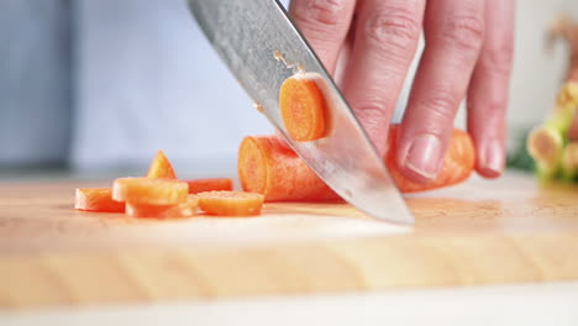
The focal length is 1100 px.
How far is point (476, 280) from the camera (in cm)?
35.2
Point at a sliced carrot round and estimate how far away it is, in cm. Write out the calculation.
Position in the image: (150, 190)
Opposite edges: (113, 189), (188, 193)
Apparent size = sqrt((188 - 113)^2 + (193 - 189)^2) = 75 px
Real size ≈ 2.5 cm
Depth = focal length * real size / apparent size = 1100 * 2.5 / 75 = 36.7 cm
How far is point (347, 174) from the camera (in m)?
0.39
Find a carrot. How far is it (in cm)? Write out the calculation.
Position in the image: (306, 185)
Opposite edges: (240, 173), (472, 163)
Apparent size = sqrt((472 - 240)^2 + (173 - 163)^2) = 232 px
Real size ≈ 9.0 cm
Depth = focal length * real size / apparent size = 1100 * 9.0 / 232 = 42.7 cm
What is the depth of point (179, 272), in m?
0.33
